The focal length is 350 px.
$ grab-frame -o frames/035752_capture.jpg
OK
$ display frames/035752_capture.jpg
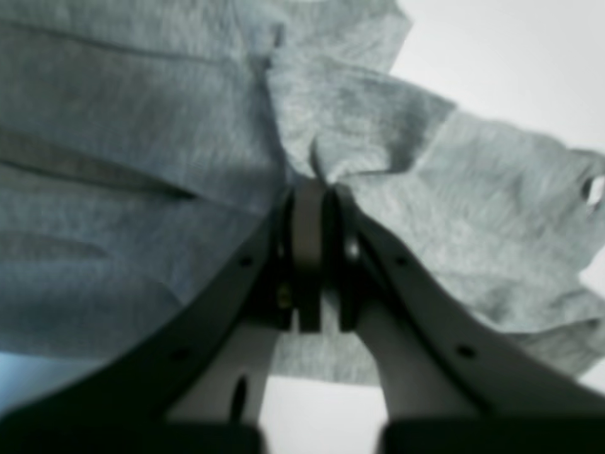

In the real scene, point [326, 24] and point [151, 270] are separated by 5 inches, point to point.
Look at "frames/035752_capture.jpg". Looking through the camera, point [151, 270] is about 6 inches away.
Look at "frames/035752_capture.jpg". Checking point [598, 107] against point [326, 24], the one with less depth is point [326, 24].
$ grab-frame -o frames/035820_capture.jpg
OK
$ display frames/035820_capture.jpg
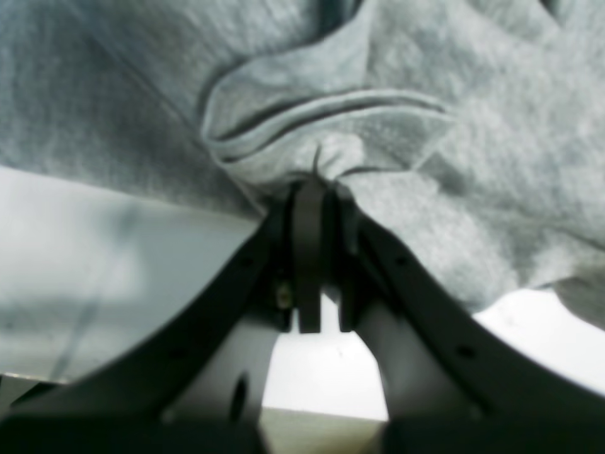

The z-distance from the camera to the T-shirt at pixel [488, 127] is 5 inches.
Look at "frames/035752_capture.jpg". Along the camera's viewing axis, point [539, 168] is 7 inches out.
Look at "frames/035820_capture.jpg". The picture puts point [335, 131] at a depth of 4 inches.
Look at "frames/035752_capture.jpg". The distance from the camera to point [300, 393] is 8 inches.
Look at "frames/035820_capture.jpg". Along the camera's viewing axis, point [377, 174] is 5 inches out.
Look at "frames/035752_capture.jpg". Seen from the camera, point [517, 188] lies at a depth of 7 inches.
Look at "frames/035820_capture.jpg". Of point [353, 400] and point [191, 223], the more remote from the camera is point [353, 400].
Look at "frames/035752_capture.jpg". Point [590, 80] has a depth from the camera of 7 inches.
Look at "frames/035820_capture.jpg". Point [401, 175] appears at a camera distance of 5 inches.
